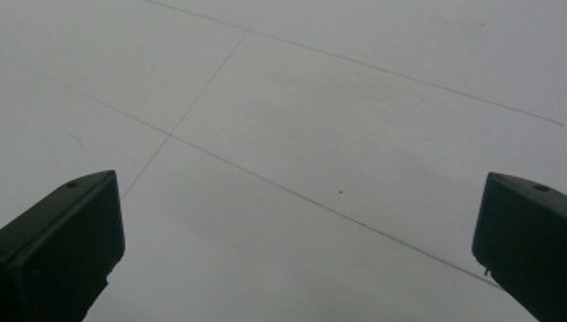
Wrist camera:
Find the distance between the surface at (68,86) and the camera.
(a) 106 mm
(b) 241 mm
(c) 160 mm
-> (b)
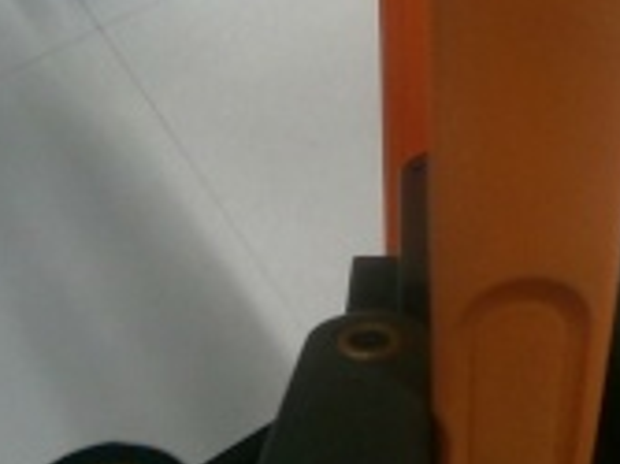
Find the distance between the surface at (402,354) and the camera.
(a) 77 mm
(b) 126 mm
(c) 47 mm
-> (a)
